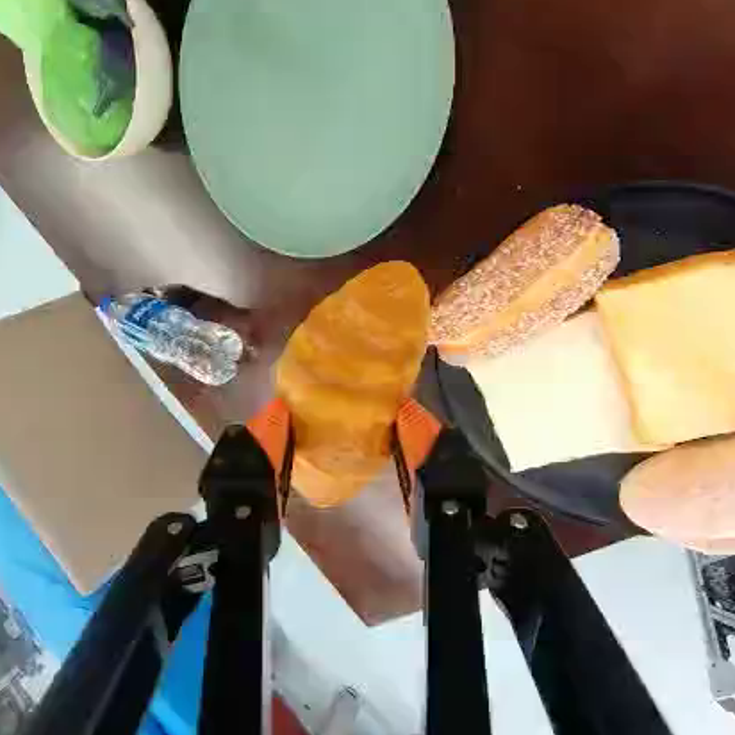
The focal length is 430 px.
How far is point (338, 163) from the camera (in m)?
0.356
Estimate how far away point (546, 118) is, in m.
0.285
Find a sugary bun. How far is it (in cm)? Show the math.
Pixel: (532, 277)
Opposite edges: (492, 251), (554, 327)
Size in the image = √((554 − 492)² + (327 − 251)²) = 98 px
True size ≈ 6.1 cm
Depth = focal length × true size / size in the image = 430 × 6.1 / 98 = 26.8 cm
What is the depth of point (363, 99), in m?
0.330
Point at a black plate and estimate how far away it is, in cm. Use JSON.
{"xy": [664, 206], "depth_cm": 26.4}
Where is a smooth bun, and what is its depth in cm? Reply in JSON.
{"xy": [723, 493], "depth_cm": 25.3}
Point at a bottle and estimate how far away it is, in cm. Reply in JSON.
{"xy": [173, 338], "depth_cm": 45.5}
